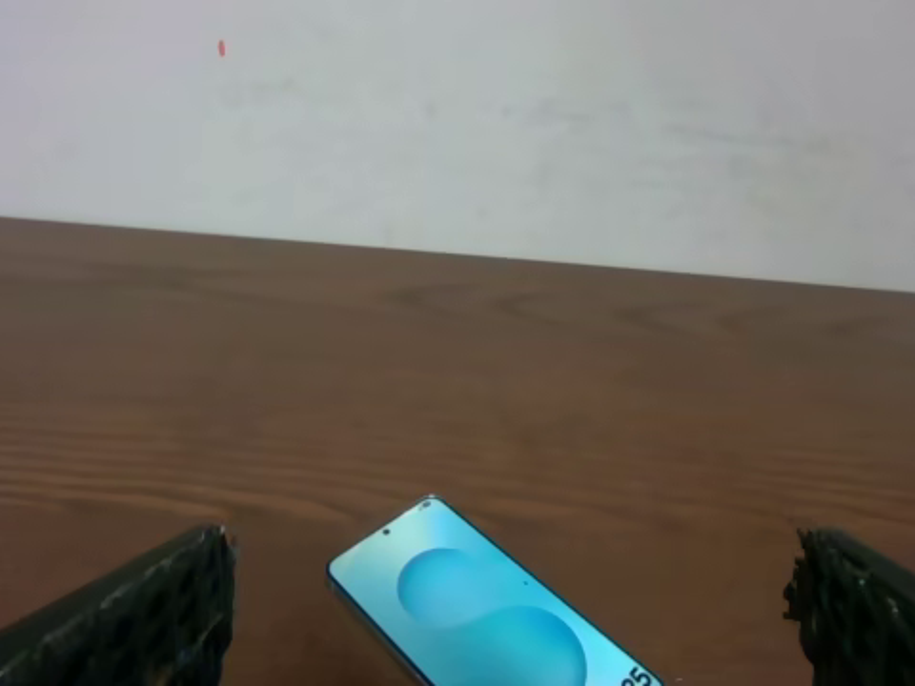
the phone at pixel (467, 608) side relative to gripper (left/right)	left
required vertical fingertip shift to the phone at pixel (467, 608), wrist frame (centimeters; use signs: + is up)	-15
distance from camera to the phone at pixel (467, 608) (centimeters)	27
